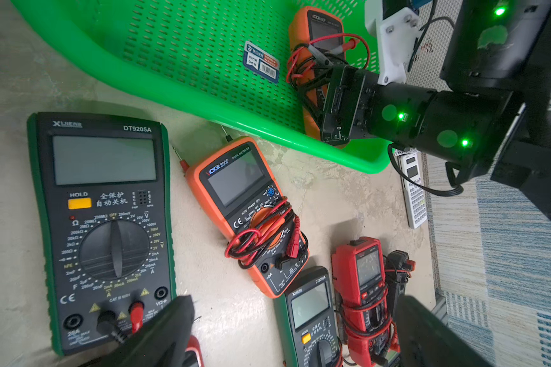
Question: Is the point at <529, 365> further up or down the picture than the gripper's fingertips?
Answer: down

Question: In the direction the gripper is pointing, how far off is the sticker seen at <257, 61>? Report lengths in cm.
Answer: around 25.6 cm

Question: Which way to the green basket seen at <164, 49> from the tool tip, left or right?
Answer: left

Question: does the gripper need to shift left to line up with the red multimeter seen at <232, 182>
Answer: yes

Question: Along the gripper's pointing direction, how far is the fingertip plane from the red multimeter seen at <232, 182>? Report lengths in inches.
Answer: around 5.2 in

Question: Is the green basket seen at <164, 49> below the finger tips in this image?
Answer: no

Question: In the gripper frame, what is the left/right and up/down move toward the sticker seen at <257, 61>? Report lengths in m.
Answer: 0.049 m left, 0.097 m up

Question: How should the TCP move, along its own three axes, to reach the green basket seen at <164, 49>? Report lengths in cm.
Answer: 13.2 cm left, 10.5 cm up, 18.7 cm forward

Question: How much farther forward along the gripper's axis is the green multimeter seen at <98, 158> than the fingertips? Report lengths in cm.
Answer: around 9.6 cm

